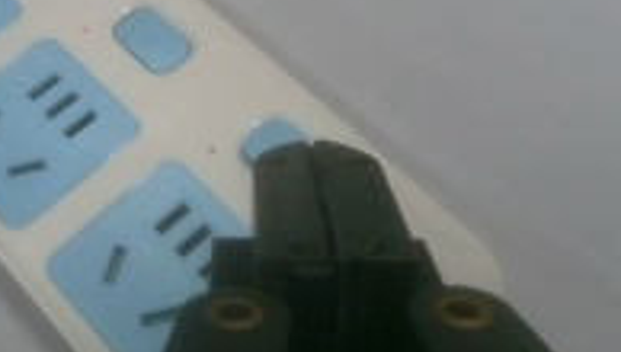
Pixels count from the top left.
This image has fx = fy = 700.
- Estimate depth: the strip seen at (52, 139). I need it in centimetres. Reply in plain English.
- The estimated depth of the strip seen at (52, 139) from the camera is 14.2 centimetres.
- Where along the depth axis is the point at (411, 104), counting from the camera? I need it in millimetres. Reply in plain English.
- The camera is separated from the point at (411, 104) by 187 millimetres.
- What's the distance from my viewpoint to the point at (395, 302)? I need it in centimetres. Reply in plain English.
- Along the camera's viewing axis, the point at (395, 302) is 8.3 centimetres out.
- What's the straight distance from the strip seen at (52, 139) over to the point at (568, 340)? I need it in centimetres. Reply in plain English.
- Taking depth into account, the strip seen at (52, 139) and the point at (568, 340) are 12.4 centimetres apart.
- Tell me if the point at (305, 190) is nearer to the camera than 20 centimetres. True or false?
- True
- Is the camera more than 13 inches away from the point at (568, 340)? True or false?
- False
